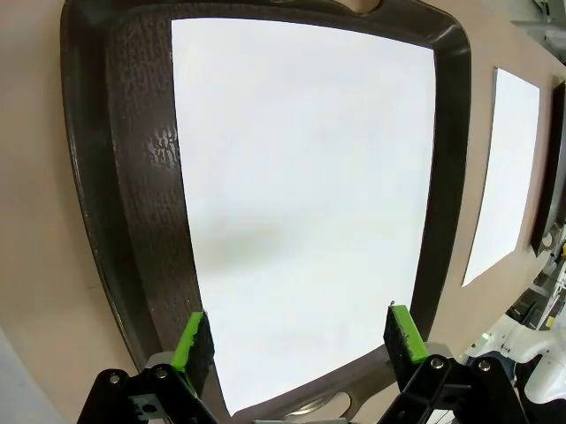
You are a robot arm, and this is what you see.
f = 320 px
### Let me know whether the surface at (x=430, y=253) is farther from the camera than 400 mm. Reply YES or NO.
NO

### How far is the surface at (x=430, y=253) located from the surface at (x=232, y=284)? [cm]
21 cm

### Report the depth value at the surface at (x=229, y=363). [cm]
22 cm

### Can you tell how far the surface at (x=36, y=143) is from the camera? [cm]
12 cm

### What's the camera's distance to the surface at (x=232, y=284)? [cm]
20 cm

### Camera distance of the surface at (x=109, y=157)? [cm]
14 cm

